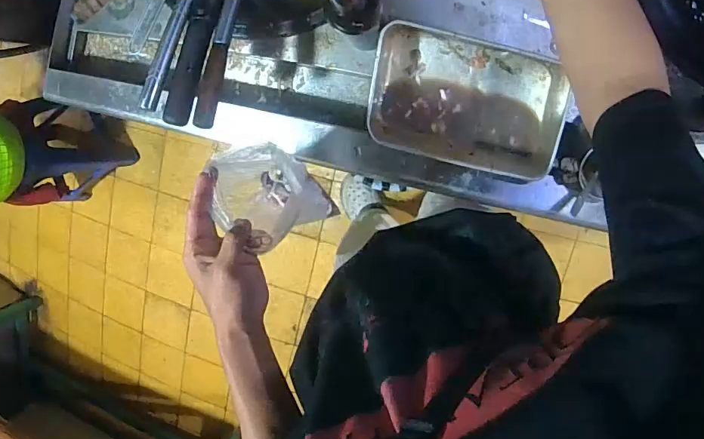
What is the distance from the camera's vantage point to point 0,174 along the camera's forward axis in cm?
94.9

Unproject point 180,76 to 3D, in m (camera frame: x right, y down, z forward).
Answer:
(-0.226, -0.187, 0.567)

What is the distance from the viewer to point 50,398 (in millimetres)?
1660

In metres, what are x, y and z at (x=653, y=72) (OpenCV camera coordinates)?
(0.237, -0.103, 0.293)

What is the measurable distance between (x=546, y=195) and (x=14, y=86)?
1.93 meters

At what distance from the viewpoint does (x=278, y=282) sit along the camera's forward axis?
1.52m

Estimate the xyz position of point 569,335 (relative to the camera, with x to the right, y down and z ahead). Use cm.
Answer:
(13.3, 7.4, 25.8)

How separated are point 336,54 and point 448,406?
21.97 inches

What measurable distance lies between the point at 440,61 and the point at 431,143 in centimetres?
12.3

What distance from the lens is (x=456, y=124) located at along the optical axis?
680 millimetres

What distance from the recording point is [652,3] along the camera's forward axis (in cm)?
51.2

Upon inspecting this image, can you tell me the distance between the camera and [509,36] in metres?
0.64

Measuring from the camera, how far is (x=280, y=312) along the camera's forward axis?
61.05 inches

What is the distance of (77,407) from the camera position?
1681 millimetres

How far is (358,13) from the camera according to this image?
496mm
